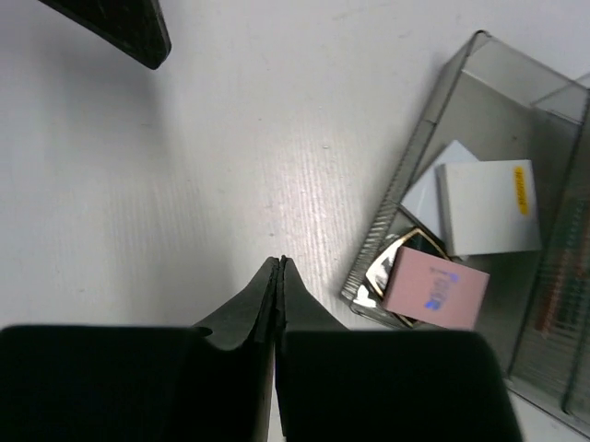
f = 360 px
Question: Estimate how far from the lens the drawer tray @ 419,147 is. [inches] Return JSON.
Answer: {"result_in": 11.0}

Question: Work out which of the spot at 561,315 and the black gold-rimmed compact @ 389,262 is closer to the camera. Return JSON.
Answer: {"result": "spot at 561,315"}

Question: Estimate the camera's range to the spot at 253,257. [inches] Return JSON.
Answer: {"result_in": 11.9}

Question: In this picture, how far from the camera is the pink square @ 433,290 in inches? Return JSON.
Answer: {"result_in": 11.0}

Question: i need the depth for the spot at 90,252
[inches] Return JSON.
Answer: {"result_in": 11.4}

